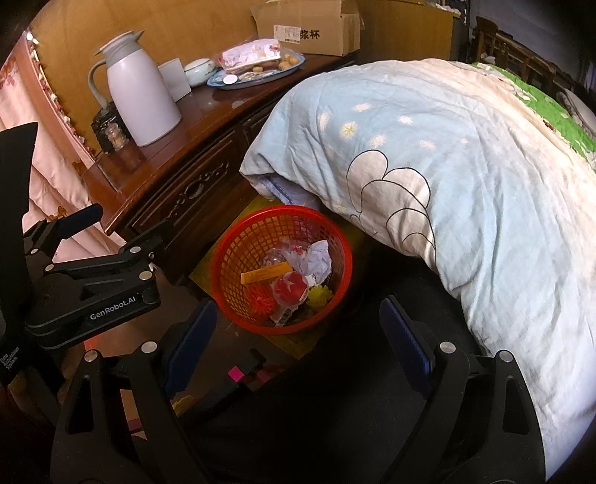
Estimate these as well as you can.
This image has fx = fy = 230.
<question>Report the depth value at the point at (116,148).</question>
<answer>The point at (116,148) appears at a camera distance of 46.7cm.</answer>
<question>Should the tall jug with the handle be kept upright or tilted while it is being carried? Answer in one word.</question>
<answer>Upright</answer>
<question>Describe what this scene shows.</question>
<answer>This is a bedroom with a bed on the right, covered by a pale quilt, next to a dark wooden cabinet holding a jug, a plate of food and a box. A red plastic basket with rubbish in it sits on the floor between them. Black gripper parts are visible along the left and bottom edges.</answer>
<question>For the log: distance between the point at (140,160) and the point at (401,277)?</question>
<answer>The vector from the point at (140,160) to the point at (401,277) has a length of 54.1cm.</answer>
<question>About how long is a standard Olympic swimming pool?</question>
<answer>50 metres</answer>
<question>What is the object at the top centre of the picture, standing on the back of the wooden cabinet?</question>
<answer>A cardboard box</answer>
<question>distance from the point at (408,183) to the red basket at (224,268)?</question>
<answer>The real-world distance between the point at (408,183) and the red basket at (224,268) is approximately 30.0cm.</answer>
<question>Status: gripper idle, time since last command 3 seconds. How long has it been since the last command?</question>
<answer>It has been 3 seconds since the last command.</answer>
